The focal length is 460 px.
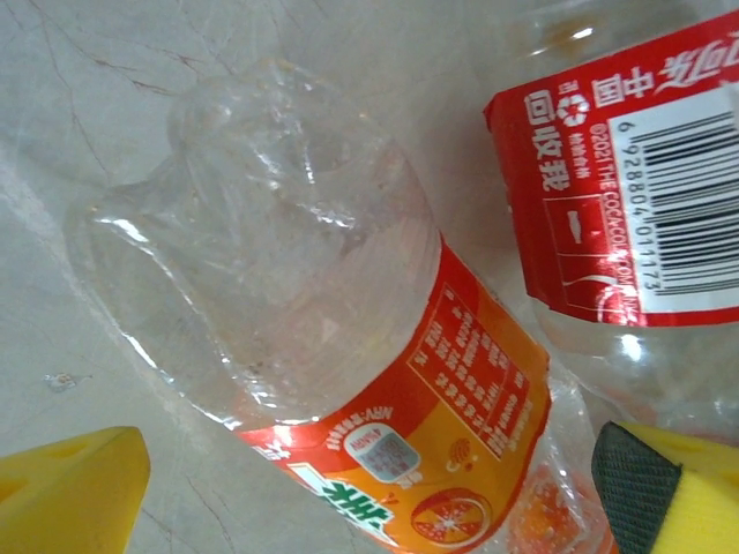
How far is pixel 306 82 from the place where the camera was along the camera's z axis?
10.9cm

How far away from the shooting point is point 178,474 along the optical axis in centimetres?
13.2

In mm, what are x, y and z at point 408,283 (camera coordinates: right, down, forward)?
(7, 1, 73)

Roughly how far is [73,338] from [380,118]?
0.097m

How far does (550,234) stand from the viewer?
3.29 inches

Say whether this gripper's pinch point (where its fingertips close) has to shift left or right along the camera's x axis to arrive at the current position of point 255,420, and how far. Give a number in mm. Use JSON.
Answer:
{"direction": "left", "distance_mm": 21}

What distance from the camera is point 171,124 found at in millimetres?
107

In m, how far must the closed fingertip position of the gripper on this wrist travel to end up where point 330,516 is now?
0.066

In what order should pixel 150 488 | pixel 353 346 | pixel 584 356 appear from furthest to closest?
pixel 150 488 > pixel 584 356 > pixel 353 346

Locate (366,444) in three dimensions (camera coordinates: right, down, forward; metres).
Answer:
(0.000, 0.026, 0.072)

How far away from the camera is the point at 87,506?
7.5 centimetres

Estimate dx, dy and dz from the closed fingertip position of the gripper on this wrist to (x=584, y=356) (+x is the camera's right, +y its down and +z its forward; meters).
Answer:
(0.047, -0.018, 0.006)

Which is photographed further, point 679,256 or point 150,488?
point 150,488

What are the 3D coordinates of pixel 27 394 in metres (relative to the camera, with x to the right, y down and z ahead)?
(-0.089, 0.031, 0.119)

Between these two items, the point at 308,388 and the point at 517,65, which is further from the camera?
the point at 517,65

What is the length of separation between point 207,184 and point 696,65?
0.322 feet

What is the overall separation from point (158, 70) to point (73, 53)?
1.8 cm

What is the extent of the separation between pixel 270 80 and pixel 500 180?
64 mm

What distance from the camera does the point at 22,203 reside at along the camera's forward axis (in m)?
0.107

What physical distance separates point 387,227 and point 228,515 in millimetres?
111

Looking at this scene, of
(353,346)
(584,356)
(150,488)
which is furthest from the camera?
(150,488)

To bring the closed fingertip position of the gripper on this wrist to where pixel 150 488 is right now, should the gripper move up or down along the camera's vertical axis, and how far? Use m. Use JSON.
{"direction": "down", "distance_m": 0.027}

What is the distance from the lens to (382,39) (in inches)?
4.27

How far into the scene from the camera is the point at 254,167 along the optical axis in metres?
0.112

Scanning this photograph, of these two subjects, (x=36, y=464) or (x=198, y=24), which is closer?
(x=36, y=464)

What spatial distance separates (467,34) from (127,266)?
0.102m

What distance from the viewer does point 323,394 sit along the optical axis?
69 mm
